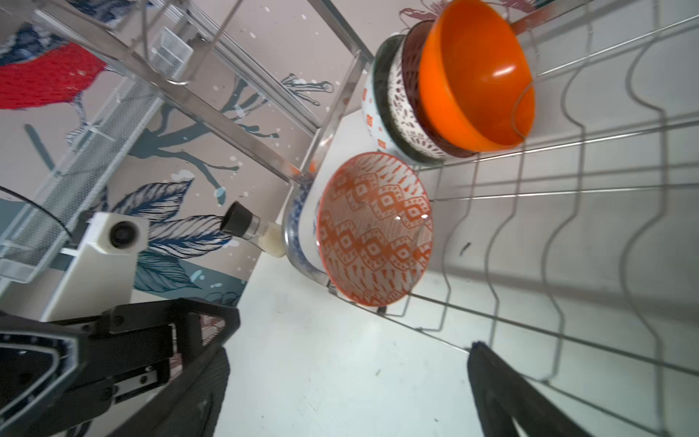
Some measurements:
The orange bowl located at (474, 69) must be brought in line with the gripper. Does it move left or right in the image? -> left
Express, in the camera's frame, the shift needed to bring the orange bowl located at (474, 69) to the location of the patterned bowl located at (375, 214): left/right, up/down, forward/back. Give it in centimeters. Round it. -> left 8, down 12, forward 4
